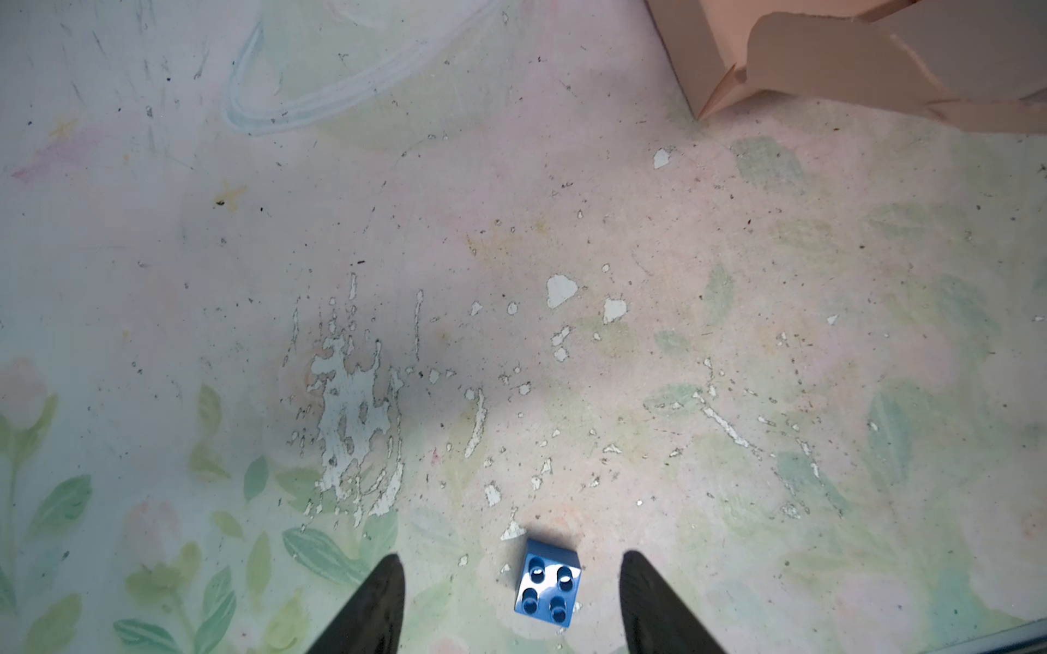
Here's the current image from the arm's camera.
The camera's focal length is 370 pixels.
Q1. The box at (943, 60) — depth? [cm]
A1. 12.0

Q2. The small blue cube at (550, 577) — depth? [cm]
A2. 20.7

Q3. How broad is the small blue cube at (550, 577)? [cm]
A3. 3.1

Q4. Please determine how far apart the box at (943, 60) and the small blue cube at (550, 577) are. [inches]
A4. 9.9

